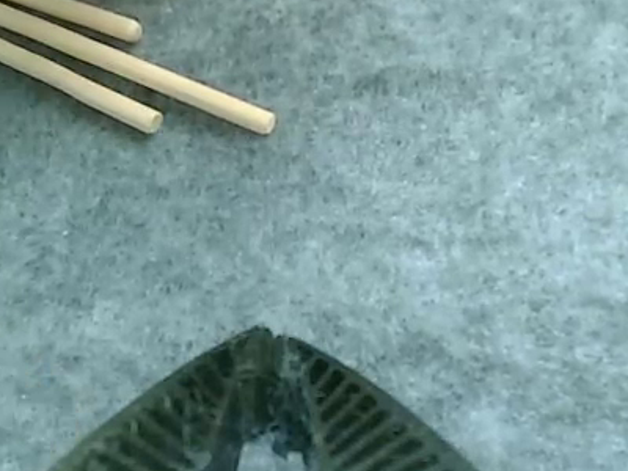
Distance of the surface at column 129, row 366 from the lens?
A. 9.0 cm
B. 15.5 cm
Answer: B.
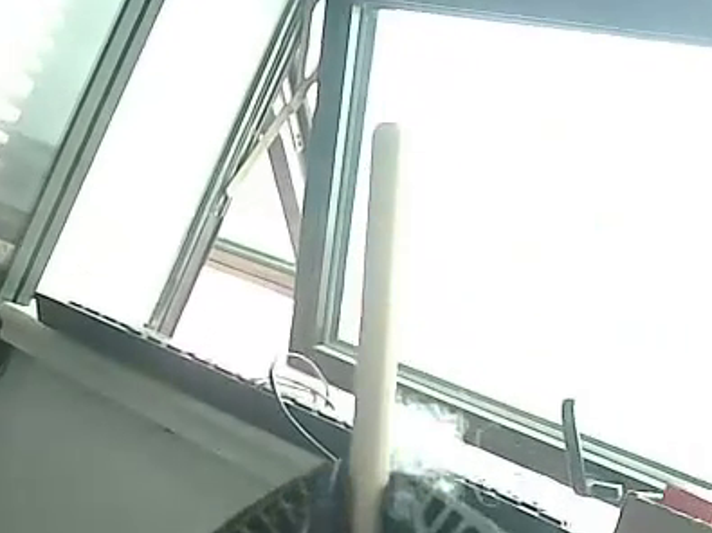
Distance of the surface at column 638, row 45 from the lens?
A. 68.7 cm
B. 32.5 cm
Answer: A.
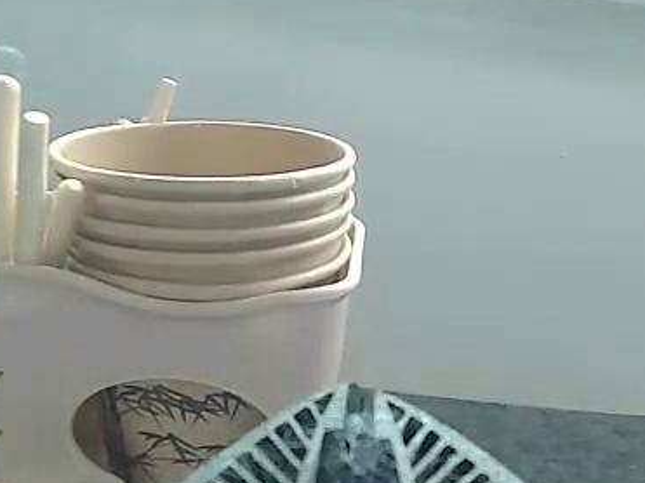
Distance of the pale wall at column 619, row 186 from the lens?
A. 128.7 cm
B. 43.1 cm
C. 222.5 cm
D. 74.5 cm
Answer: B.
